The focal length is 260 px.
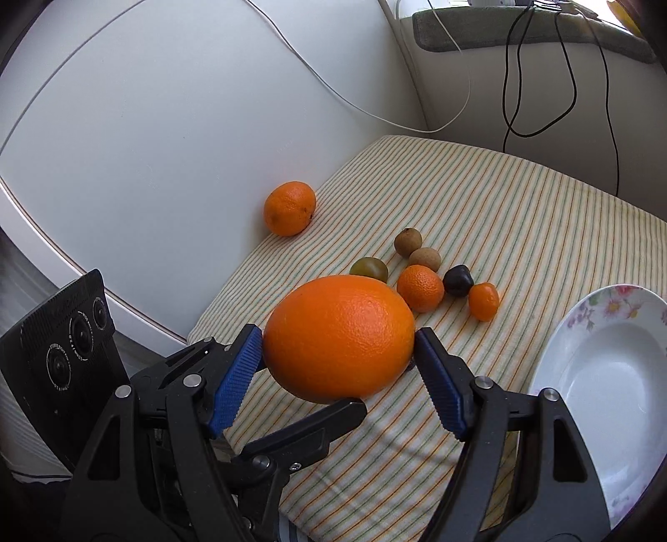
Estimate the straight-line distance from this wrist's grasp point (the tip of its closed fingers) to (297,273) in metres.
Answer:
0.16

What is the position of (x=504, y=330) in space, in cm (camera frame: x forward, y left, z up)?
(15.6, -12.6, -4.9)

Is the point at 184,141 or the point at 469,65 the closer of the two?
the point at 184,141

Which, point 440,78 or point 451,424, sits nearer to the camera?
point 451,424

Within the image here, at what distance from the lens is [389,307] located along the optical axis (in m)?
0.10

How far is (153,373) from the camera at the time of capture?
0.07 meters

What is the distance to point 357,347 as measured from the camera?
93mm

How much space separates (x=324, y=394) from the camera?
0.315 ft

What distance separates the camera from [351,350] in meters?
0.09

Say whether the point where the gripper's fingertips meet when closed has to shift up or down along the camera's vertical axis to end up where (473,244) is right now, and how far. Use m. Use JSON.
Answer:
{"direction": "up", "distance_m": 0.054}

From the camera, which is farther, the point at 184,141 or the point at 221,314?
the point at 221,314

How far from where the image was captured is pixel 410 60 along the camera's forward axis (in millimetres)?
355

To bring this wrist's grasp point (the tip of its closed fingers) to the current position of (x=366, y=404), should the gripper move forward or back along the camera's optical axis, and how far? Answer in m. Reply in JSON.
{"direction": "forward", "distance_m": 0.039}

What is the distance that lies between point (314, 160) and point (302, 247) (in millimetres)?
143

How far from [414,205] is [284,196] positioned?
15.0cm

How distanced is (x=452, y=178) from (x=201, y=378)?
0.30 meters

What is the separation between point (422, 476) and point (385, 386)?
94 mm

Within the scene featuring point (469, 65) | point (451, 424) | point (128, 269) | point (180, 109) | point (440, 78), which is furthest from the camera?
point (440, 78)

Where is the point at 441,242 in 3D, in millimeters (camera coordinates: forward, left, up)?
(228, -101, 21)

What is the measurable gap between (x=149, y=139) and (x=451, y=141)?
1.678ft

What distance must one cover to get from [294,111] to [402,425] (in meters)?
0.37

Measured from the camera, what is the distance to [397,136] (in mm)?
371

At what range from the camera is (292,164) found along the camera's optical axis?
0.34 metres

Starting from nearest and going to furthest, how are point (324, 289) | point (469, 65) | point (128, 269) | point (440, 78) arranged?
point (324, 289) → point (128, 269) → point (469, 65) → point (440, 78)

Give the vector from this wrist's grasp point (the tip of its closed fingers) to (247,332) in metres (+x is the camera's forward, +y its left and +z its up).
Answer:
(-0.025, 0.039, 0.007)

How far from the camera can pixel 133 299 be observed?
0.872 ft

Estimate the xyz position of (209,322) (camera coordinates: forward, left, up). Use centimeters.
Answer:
(30.4, 16.3, -7.6)
